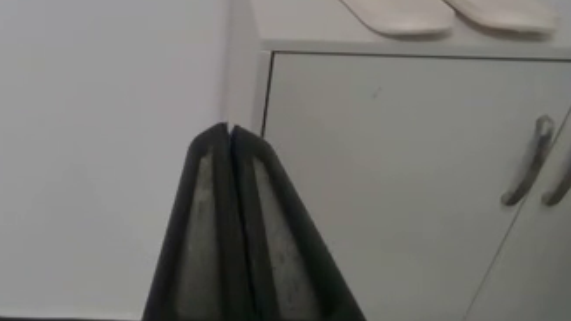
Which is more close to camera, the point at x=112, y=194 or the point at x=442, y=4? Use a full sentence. Depth-wise, of the point at x=112, y=194 and the point at x=442, y=4, the nearer is the point at x=442, y=4.
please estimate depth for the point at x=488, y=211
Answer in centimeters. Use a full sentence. Seen from the camera, the point at x=488, y=211 lies at a depth of 52.6cm.
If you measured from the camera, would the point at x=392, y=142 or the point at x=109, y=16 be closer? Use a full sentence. Between the point at x=392, y=142 and the point at x=109, y=16, the one that comes first in depth is the point at x=392, y=142.
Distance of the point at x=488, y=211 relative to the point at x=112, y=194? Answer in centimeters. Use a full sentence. The distance from the point at x=112, y=194 to the point at x=488, y=211 is 47.9cm.
